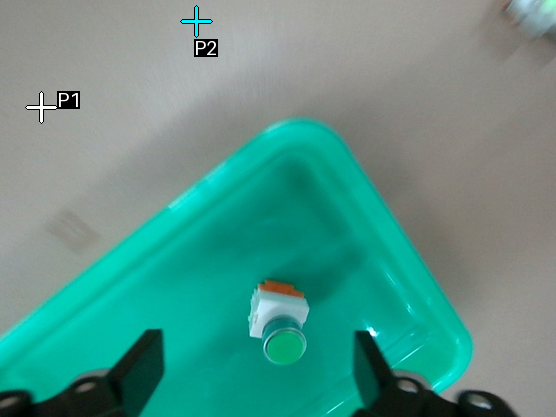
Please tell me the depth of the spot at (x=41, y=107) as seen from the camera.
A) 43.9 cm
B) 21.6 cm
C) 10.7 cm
B) 21.6 cm
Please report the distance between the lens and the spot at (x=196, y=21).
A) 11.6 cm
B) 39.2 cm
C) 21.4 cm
C) 21.4 cm
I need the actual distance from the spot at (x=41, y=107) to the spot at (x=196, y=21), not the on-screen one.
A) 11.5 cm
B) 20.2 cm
A) 11.5 cm
